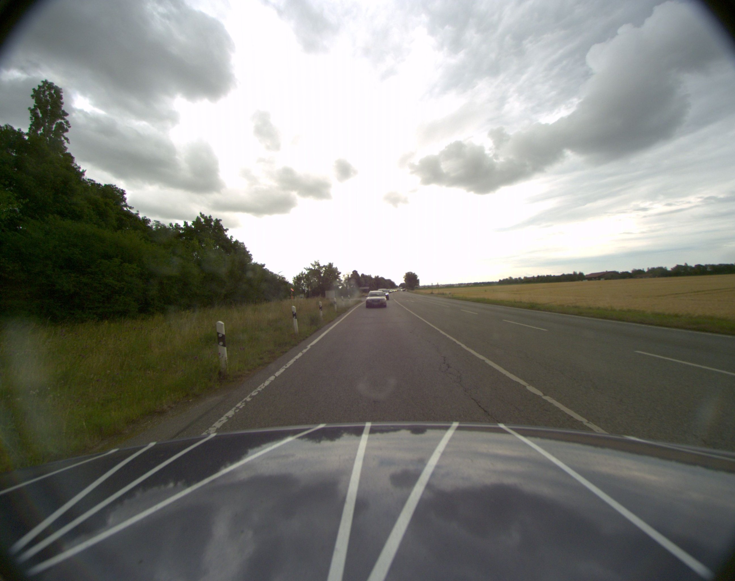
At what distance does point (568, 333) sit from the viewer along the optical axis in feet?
28.6

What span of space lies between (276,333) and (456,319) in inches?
345

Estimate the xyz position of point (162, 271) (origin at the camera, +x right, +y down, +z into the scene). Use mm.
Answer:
(-11655, -1254, 14568)

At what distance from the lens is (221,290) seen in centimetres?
2294

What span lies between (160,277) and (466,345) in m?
16.9

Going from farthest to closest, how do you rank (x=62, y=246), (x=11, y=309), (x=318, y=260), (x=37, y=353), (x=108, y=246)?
(x=318, y=260)
(x=108, y=246)
(x=62, y=246)
(x=11, y=309)
(x=37, y=353)

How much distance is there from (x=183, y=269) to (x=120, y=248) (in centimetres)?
347

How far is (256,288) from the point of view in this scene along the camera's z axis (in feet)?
88.4

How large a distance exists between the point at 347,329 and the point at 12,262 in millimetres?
13951

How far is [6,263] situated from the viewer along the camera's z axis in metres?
10.3

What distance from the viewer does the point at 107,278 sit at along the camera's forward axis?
38.2 ft

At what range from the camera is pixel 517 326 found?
10696 mm

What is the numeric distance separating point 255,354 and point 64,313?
11.2m

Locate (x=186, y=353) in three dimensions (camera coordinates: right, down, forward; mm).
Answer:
(-5184, 1698, 7342)

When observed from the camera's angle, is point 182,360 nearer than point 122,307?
Yes

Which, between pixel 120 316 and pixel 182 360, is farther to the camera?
pixel 120 316

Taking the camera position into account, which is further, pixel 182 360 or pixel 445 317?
pixel 445 317

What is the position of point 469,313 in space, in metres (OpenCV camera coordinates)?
(6.24, 1.23, 16.03)

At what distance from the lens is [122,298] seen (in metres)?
14.4

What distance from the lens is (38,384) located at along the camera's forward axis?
4983 mm

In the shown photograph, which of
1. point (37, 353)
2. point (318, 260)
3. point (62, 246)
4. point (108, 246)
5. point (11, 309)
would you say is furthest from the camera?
point (318, 260)

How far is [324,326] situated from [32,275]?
11748 millimetres

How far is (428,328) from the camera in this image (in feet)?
34.7
